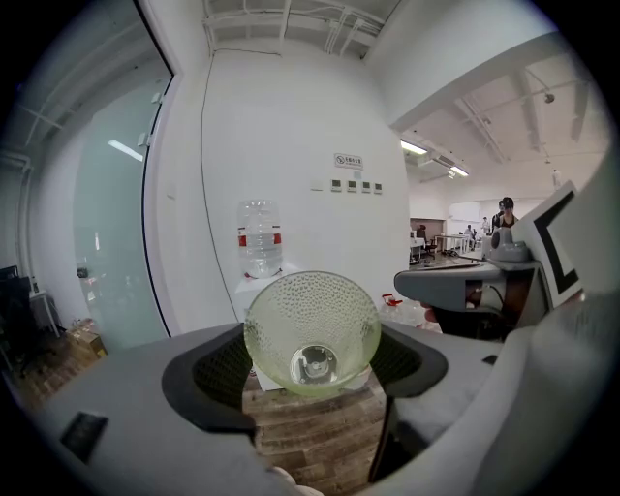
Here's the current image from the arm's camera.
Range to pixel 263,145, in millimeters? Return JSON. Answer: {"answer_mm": 917}
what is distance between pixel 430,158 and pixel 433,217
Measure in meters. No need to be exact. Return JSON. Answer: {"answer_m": 2.62}
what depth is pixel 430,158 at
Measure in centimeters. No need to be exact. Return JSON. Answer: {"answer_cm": 300}
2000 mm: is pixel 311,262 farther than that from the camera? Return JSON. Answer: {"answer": false}
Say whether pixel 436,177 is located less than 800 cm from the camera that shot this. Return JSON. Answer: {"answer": true}
